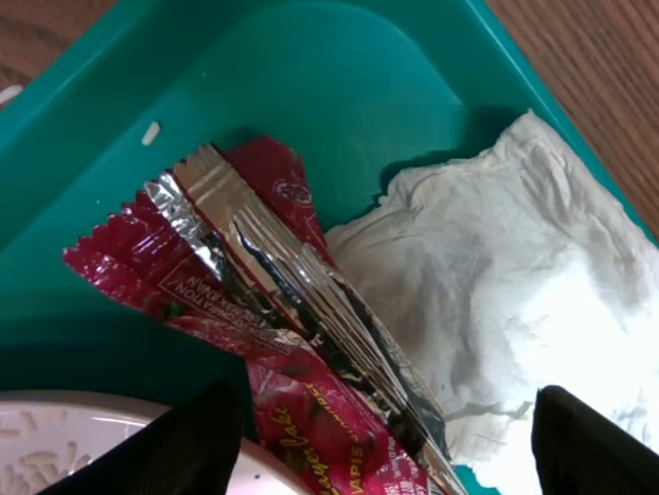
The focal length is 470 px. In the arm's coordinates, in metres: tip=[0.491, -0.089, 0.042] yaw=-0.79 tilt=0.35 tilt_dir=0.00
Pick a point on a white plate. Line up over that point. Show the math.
White plate: pixel (10, 440)
Spot straight below the gripper: (384, 403)
Gap right in the picture ~ -0.083 m
Gap up in the picture ~ -0.017 m
Picture right, in the arm's axes = (cos(yaw), sin(yaw)) = (cos(-0.79), sin(-0.79)) = (0.704, -0.710)
Picture up, in the arm's axes = (-sin(yaw), cos(yaw)) = (0.710, 0.704)
Move = gap right * picture right + gap up * picture up = -0.083 * (0.704, -0.710) + (-0.017) * (0.710, 0.704) = (-0.071, 0.047) m
Target = tip + move = (0.491, -0.089) + (-0.071, 0.047) = (0.420, -0.042) m
Distance to move = sqrt((-0.071)**2 + 0.047**2) = 0.085 m
Lined up already (within 0.02 m)? 0.085 >= 0.02, so no
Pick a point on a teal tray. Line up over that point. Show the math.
Teal tray: pixel (374, 69)
Spot straight below the gripper: (384, 403)
Gap right in the picture ~ 0.007 m (measured parallel to the ground, though from here the point appears left of the landing spot)
Gap up in the picture ~ 0.071 m
Picture right, in the arm's axes = (cos(yaw), sin(yaw)) = (cos(-0.79), sin(-0.79)) = (0.704, -0.710)
Picture up, in the arm's axes = (-sin(yaw), cos(yaw)) = (0.710, 0.704)
Move = gap right * picture right + gap up * picture up = 0.007 * (0.704, -0.710) + 0.071 * (0.710, 0.704) = (0.055, 0.045) m
Target = tip + move = (0.491, -0.089) + (0.055, 0.045) = (0.546, -0.044) m
Distance to move = sqrt(0.055**2 + 0.045**2) = 0.071 m
Lined up already (within 0.02 m)? 0.071 >= 0.02, so no
